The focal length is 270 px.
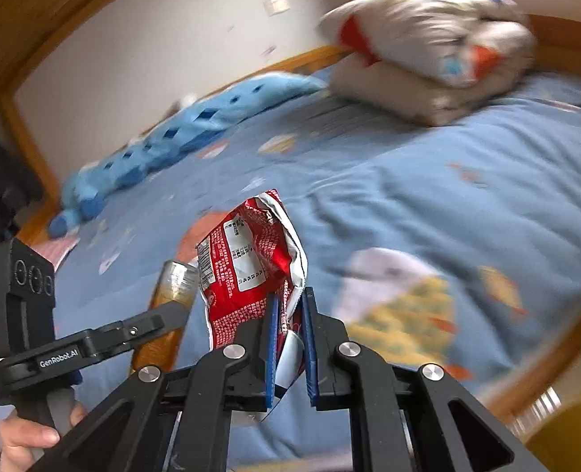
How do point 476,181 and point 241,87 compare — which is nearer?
point 476,181

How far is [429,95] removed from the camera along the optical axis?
16.53 inches

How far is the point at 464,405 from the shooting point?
0.05 metres

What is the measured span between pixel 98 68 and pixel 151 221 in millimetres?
1044

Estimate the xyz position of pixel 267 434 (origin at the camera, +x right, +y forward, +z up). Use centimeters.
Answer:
(-1.9, 18.7, -16.9)

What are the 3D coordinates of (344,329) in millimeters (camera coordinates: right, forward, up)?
(19, 93, -33)

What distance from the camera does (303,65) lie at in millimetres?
1143

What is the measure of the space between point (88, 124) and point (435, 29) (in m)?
1.53

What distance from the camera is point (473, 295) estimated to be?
197 mm

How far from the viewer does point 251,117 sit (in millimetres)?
1089

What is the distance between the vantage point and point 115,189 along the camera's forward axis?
3.601ft

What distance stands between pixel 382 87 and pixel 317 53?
80.9 cm

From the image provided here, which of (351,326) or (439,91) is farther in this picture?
(439,91)

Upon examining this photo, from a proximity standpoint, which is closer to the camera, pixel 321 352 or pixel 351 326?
pixel 321 352

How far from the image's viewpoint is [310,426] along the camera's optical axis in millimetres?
182

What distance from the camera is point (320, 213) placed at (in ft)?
1.20

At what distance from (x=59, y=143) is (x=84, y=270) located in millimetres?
1039

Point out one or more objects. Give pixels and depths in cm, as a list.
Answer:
- crumpled red snack wrapper (250, 273): 14.0 cm
